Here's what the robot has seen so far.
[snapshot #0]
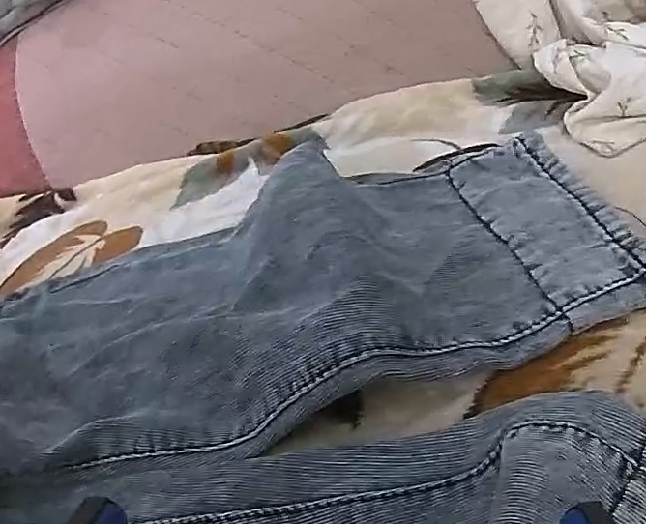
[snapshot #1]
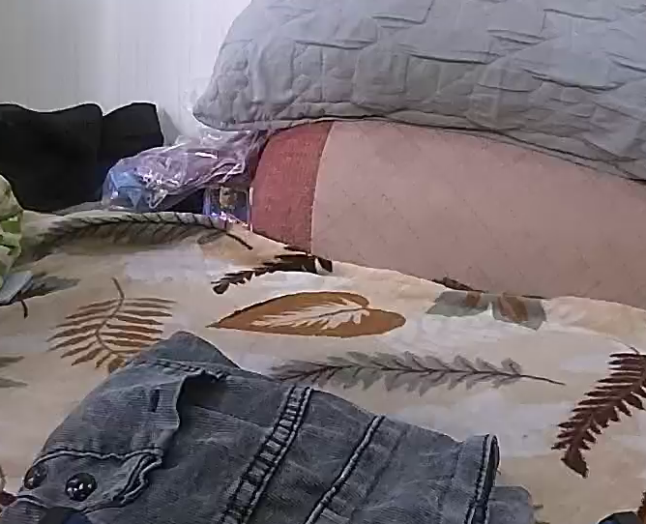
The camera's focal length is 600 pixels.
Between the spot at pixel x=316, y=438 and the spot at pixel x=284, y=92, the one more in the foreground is the spot at pixel x=316, y=438.
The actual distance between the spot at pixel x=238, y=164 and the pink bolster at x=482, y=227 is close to 32 cm.
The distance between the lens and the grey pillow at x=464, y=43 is 62 cm.
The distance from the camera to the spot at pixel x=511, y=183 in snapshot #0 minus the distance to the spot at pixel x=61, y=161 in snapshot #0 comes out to -19 cm.
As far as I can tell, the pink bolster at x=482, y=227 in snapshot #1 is 64 cm from the camera.
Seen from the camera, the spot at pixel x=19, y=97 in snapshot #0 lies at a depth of 51 cm.
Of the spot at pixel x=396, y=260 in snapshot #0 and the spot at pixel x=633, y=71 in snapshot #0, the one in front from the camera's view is the spot at pixel x=396, y=260 in snapshot #0.
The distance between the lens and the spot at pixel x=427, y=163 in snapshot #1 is 66 cm.
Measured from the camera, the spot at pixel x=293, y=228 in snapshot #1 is 70 cm away.
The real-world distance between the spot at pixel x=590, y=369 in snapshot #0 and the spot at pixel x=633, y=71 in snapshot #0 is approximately 22 cm.
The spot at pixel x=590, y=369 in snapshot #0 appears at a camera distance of 22 cm.
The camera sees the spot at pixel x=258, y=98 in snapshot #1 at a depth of 71 cm.
